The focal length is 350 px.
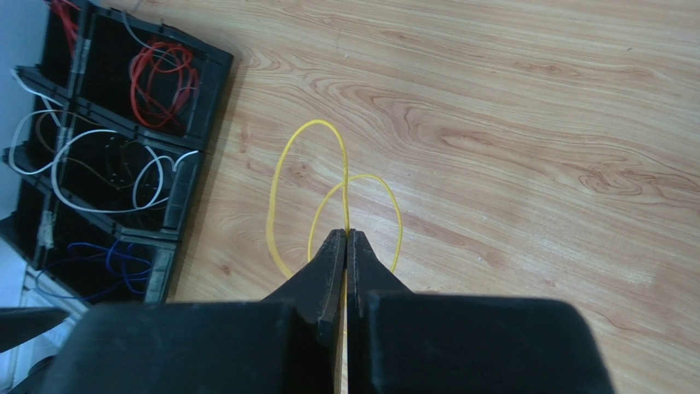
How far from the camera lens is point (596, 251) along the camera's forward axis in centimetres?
30.5

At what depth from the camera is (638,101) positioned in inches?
11.36

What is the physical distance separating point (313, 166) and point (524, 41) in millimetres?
242

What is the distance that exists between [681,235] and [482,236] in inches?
5.95

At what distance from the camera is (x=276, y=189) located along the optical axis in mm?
426

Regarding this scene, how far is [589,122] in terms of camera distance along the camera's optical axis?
0.992 ft

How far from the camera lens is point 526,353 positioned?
31mm

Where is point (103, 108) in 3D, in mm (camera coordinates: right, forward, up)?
(-290, 419, 105)

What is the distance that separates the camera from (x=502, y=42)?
1.066 ft

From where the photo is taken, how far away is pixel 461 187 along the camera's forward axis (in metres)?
0.346

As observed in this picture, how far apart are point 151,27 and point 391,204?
327 millimetres

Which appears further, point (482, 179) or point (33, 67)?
point (33, 67)

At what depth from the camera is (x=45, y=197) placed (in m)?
0.460

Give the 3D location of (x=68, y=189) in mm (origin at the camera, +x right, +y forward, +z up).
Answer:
(-365, 460, 9)

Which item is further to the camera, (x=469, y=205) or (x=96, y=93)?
(x=96, y=93)

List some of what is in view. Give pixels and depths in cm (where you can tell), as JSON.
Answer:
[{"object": "bin", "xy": [215, 82], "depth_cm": 41.3}, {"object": "blue cable", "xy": [107, 262]}, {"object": "yellow cable", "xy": [273, 189]}]

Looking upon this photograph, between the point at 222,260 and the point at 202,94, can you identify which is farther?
the point at 222,260

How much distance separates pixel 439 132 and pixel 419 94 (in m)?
0.044
